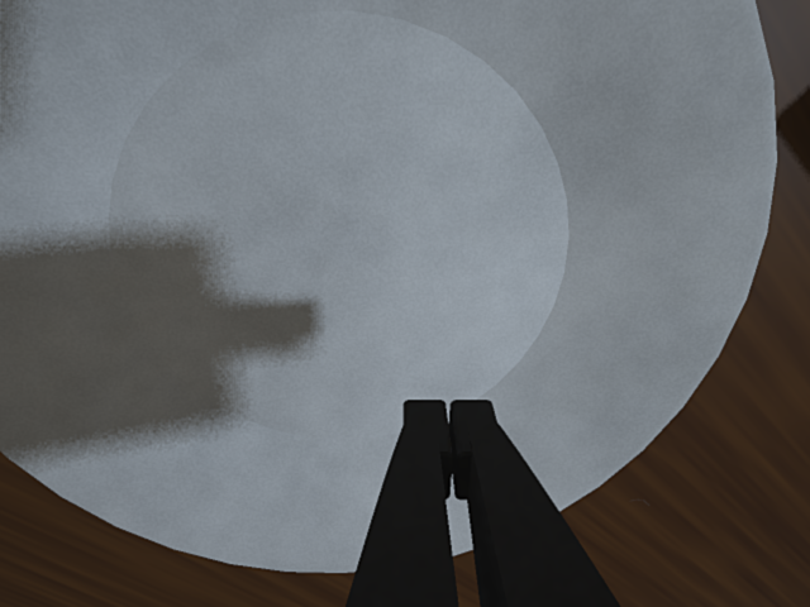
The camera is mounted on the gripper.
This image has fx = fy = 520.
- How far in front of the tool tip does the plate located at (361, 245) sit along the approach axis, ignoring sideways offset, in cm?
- 5.2 cm
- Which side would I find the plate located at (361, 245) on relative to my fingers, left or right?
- left
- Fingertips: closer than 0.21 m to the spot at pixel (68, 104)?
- yes
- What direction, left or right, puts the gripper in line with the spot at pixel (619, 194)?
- right
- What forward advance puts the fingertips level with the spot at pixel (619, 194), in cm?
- 5.2 cm
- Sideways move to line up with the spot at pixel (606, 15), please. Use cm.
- right by 3.7 cm
